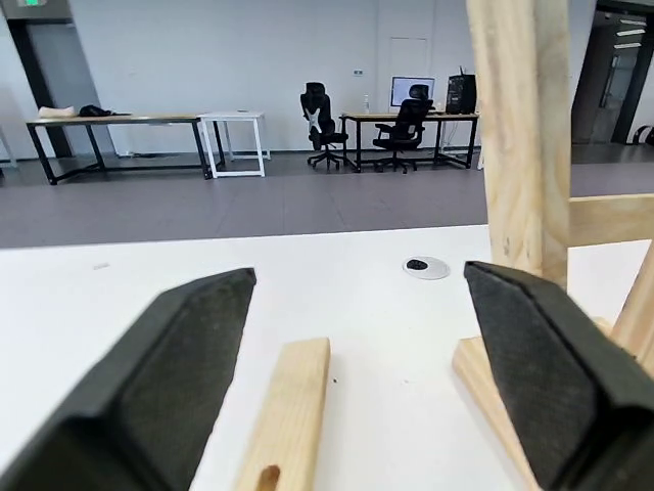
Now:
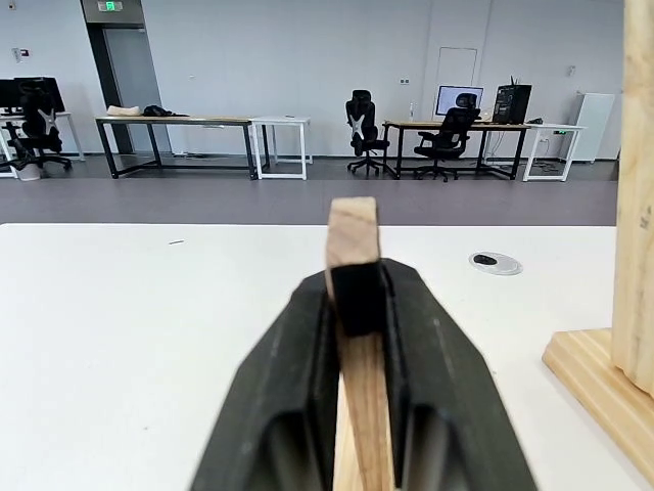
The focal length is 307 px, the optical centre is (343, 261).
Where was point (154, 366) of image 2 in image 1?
hidden
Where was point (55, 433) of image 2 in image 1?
out of view
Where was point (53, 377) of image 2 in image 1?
out of view
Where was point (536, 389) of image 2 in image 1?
[443, 396]
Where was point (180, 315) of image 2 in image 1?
hidden
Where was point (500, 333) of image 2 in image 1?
[418, 342]
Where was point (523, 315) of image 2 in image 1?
[443, 320]
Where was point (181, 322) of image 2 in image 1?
hidden
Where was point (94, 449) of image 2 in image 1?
out of view
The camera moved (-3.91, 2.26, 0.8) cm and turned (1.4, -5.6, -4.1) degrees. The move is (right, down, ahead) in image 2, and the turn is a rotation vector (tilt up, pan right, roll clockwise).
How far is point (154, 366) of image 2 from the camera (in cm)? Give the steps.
Same point in image 1: hidden, so can't triangulate
Depth ≈ 21.3 cm
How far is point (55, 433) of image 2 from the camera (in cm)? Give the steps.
Same point in image 1: out of view, so can't triangulate
Depth ≈ 17.3 cm
